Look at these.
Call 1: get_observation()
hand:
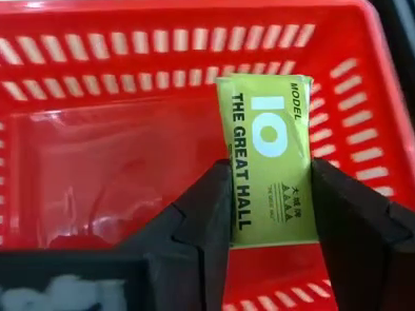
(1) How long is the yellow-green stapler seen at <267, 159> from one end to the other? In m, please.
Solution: 0.053m
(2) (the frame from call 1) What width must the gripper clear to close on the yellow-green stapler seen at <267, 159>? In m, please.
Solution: 0.024m
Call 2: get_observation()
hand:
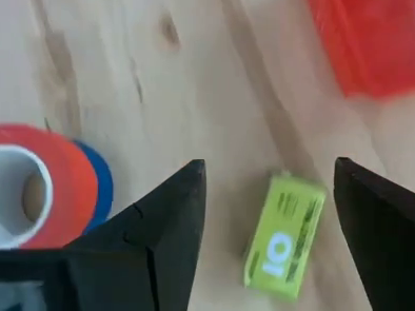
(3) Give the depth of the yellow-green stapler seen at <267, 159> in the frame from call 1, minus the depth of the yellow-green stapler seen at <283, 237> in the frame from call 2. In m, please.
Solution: -0.068m
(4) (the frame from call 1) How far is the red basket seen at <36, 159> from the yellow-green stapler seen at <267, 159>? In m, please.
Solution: 0.098m
